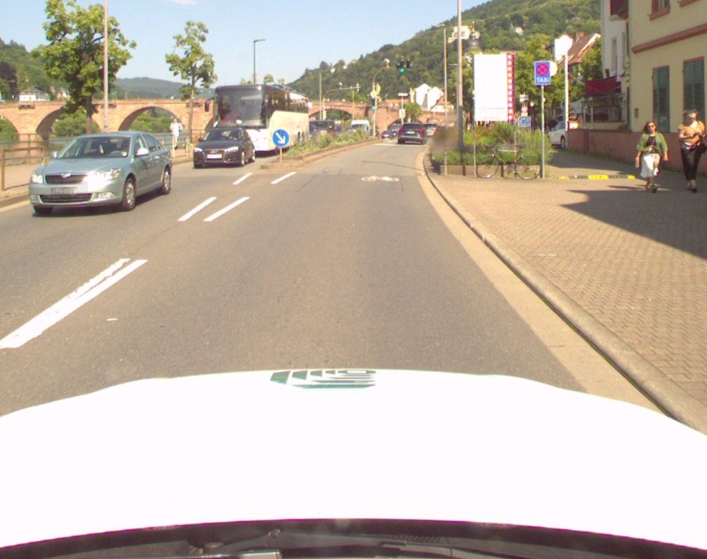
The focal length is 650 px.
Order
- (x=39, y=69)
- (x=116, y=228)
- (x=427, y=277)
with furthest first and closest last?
(x=39, y=69) → (x=116, y=228) → (x=427, y=277)

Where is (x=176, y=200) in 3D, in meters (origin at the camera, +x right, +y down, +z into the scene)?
(-3.59, -1.55, 12.87)

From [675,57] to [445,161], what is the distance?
7.87 m

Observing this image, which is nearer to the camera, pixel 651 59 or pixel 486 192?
pixel 486 192

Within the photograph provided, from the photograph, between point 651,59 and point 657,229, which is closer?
point 657,229

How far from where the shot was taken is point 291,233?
353 inches

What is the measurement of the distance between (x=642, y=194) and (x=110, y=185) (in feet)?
34.2

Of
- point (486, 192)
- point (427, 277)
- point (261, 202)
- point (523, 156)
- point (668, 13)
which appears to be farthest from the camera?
point (668, 13)

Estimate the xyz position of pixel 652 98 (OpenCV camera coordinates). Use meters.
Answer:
(9.61, -5.76, 20.86)

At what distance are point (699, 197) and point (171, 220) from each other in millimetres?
9943

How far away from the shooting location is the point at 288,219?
1022cm

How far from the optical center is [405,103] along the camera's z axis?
75.4 m

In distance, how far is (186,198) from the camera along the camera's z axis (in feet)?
43.8

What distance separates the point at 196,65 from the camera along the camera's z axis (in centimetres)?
3479

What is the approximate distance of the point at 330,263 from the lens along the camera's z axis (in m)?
7.09

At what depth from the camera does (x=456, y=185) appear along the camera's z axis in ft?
48.2

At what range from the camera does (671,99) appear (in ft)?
63.9

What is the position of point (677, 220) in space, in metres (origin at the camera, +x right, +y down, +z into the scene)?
(4.77, -0.91, 10.00)

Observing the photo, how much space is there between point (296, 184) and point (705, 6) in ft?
39.0

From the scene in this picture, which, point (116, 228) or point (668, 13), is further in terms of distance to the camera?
point (668, 13)

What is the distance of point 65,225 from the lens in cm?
1000

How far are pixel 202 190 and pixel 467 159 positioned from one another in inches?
302

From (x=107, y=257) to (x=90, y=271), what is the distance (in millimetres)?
727
